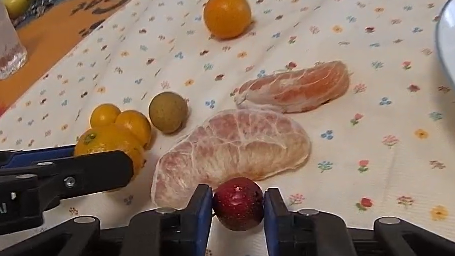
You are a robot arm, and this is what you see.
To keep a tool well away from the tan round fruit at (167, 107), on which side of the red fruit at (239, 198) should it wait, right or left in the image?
right

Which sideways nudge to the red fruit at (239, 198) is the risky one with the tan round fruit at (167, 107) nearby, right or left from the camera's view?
left

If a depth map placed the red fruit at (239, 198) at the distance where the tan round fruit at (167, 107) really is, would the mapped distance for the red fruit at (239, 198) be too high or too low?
too high

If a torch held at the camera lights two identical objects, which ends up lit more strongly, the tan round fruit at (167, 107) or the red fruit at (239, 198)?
the red fruit

